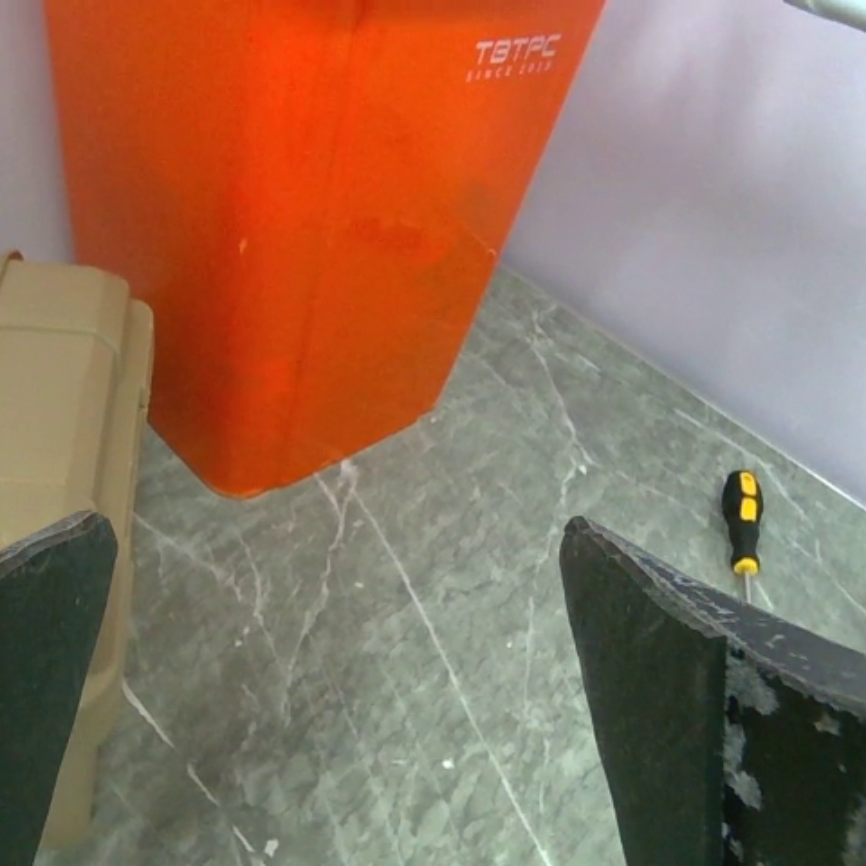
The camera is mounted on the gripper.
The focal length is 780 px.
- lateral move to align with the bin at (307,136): left: 24 millimeters
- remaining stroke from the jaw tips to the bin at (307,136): 265 millimeters
